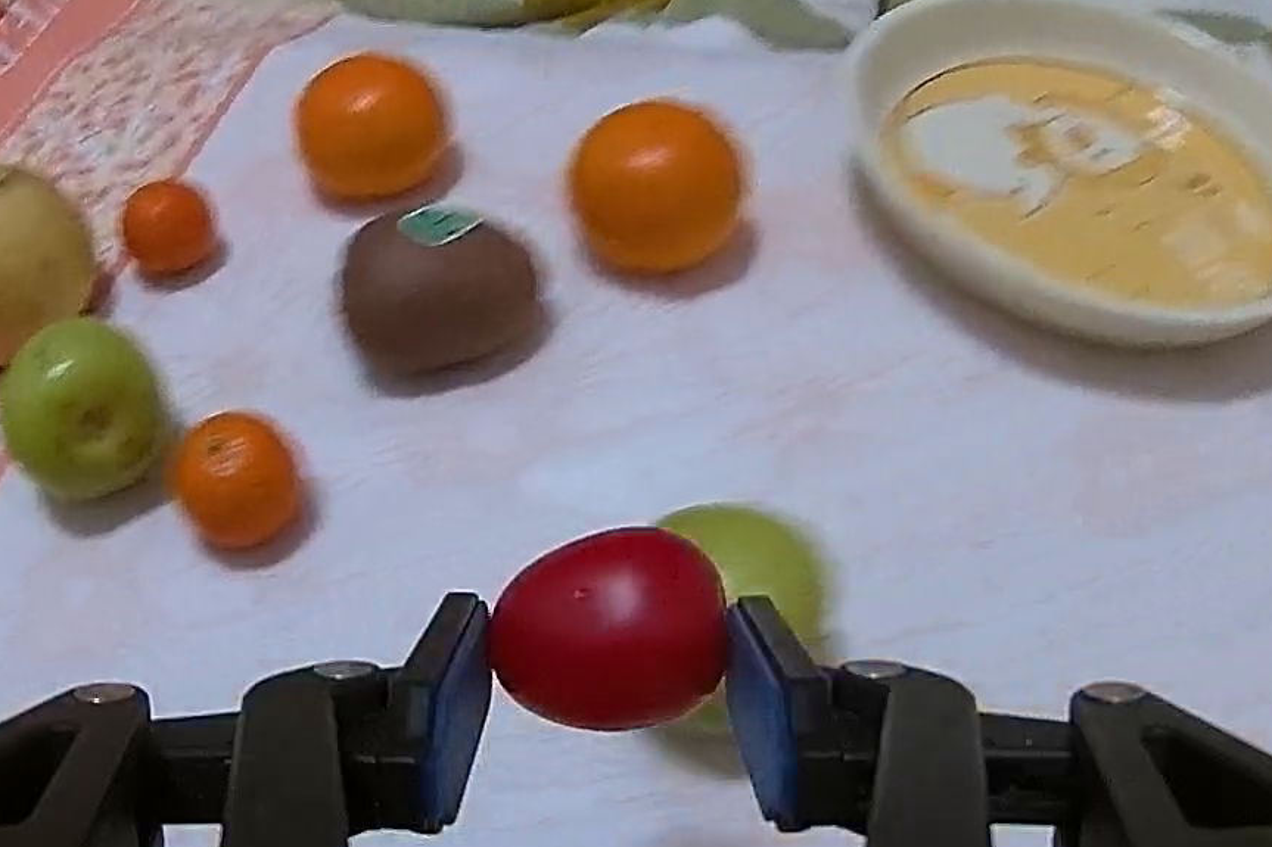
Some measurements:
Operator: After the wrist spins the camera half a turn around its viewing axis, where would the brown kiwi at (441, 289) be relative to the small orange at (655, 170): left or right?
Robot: Right
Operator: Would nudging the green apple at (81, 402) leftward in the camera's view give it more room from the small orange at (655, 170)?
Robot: Yes
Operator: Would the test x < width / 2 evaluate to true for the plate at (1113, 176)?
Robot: No
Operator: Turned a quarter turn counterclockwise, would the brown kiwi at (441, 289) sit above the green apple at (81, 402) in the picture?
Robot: Yes
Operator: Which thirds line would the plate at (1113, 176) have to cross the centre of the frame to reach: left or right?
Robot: Left
